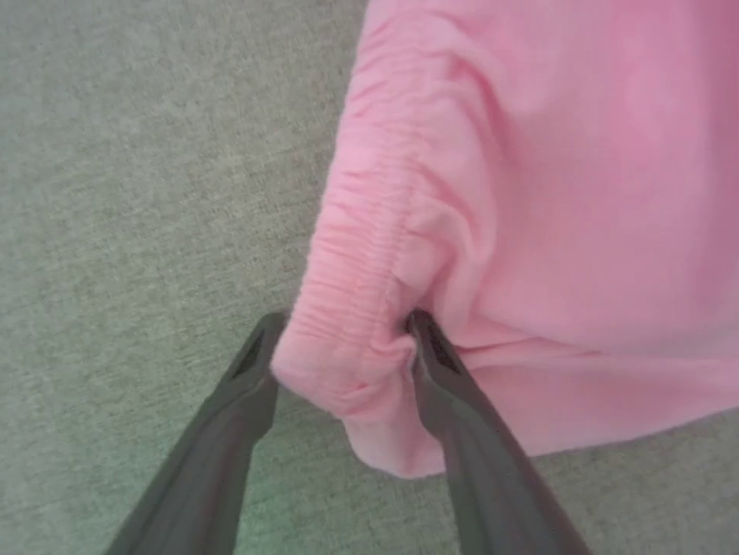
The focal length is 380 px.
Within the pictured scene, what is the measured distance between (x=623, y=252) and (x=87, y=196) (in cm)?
14.2

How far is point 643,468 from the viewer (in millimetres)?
97

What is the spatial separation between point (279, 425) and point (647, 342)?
93mm

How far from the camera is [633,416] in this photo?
97 millimetres

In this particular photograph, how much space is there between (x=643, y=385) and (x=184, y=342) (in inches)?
4.65

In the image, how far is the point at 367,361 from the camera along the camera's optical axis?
0.083 m

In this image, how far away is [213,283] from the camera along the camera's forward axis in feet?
0.320

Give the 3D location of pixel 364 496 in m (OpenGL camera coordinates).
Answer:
(-0.001, -0.054, -0.094)

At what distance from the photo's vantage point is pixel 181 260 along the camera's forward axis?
98 mm

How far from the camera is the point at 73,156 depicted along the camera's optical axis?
4.04 inches

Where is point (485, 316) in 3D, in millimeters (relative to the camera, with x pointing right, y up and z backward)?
(29, -10, -96)

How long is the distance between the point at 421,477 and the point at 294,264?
2.42 inches

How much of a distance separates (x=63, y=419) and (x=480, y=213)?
4.62 inches

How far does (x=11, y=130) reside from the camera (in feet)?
0.343

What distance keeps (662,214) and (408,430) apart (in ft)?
0.276

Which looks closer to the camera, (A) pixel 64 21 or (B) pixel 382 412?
(B) pixel 382 412

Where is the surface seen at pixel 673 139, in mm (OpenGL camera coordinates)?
(80, 36, -98)

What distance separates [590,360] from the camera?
0.098 meters

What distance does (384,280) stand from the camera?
0.083 meters

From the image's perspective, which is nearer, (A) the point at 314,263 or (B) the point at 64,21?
(A) the point at 314,263
